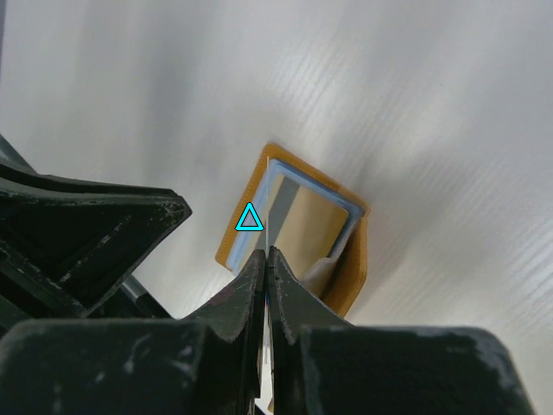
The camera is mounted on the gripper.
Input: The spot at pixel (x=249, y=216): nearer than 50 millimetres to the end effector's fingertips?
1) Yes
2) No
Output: 2
